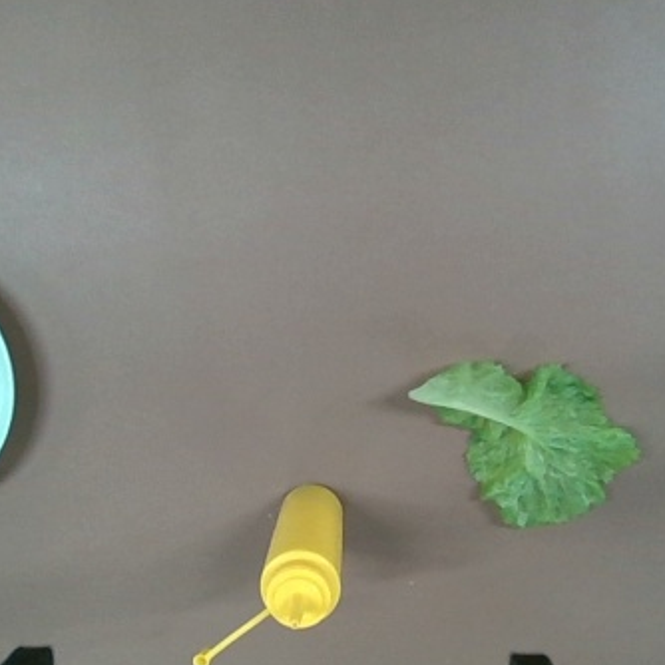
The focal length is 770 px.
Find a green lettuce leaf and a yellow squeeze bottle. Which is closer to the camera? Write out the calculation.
Green lettuce leaf: pixel (544, 446), depth ~ 55.4 cm
Yellow squeeze bottle: pixel (305, 554), depth ~ 45.0 cm
Comparison: 45.0 < 55.4
Closer to the camera: yellow squeeze bottle
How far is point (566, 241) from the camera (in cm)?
54.5
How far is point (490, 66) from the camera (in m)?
0.524
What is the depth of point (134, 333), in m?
0.568
